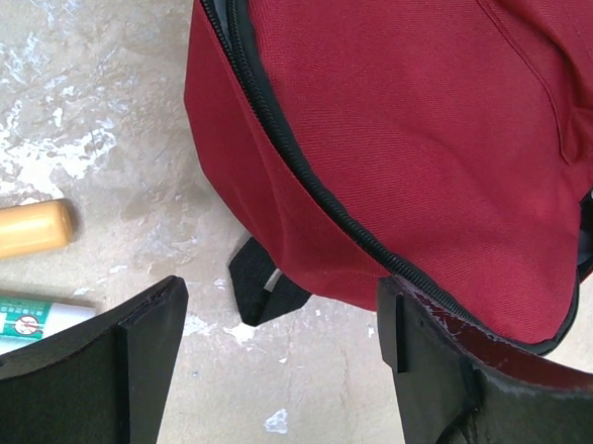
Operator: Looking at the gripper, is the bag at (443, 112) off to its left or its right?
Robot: right
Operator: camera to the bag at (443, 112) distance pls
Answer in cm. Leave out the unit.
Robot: 24.6
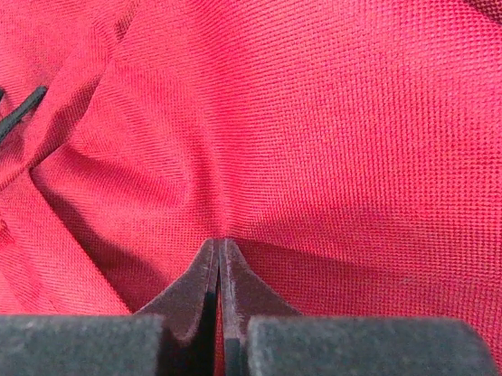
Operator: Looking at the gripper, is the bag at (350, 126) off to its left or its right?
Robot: right
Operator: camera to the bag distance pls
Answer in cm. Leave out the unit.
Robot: 11.3
